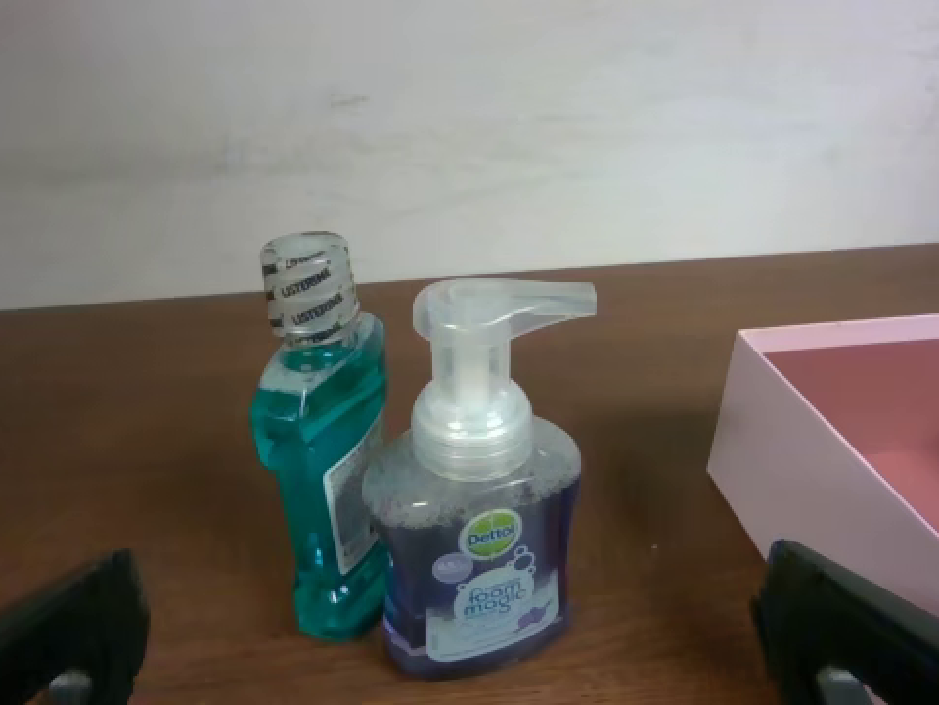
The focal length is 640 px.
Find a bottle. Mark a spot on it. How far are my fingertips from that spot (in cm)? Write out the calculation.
Where the fingertips would meet: pixel (451, 578), depth: about 9.5 cm
Bottle: pixel (470, 480), depth: about 21.5 cm
Ahead = object depth - fingertip depth = 21.5 - 9.5 = 12.0 cm
Right of the fingertips: about 0.5 cm
Down from the fingertips: about 0.9 cm
Straight-line distance = sqrt(ahead^2 + right^2 + down^2) = sqrt(12.0^2 + 0.5^2 + 0.9^2) = 12.0 cm
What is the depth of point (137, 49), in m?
0.508
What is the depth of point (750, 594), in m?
0.293
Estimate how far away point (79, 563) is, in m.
0.327
